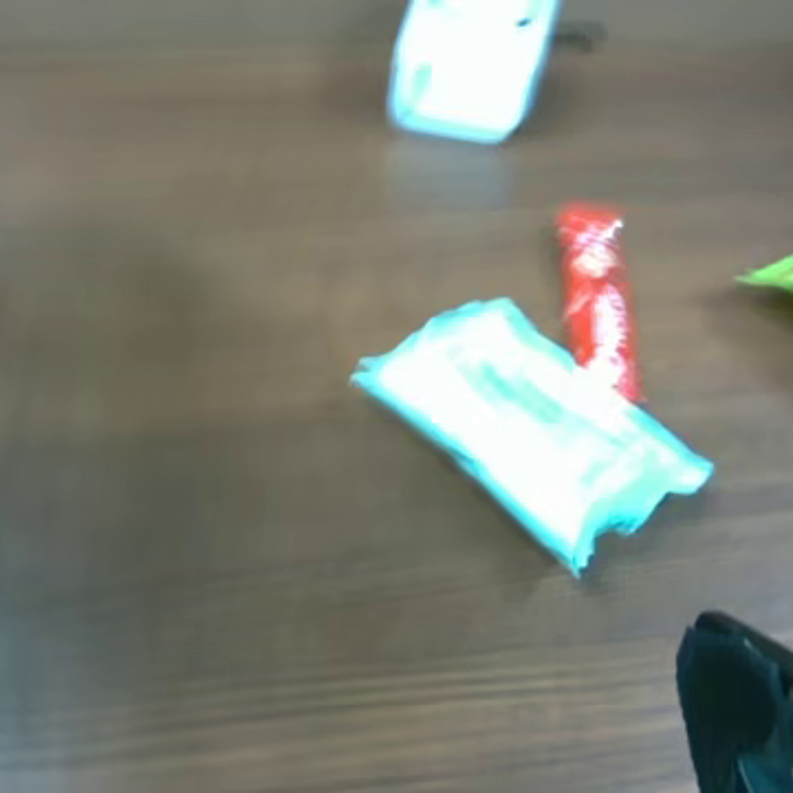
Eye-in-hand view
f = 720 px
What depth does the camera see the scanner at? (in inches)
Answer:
Approx. 18.4 in
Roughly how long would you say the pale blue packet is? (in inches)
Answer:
Approx. 4.6 in
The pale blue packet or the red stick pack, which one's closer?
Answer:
The pale blue packet
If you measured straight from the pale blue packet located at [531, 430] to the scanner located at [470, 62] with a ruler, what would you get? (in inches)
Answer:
Approx. 11.8 in
